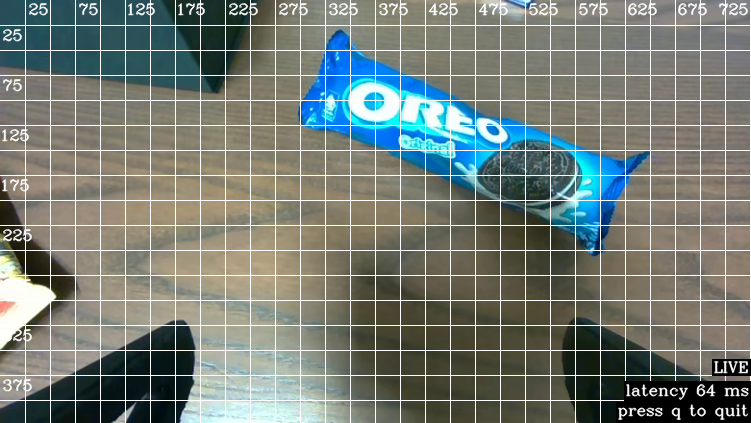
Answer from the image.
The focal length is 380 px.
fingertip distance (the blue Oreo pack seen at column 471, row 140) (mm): 130
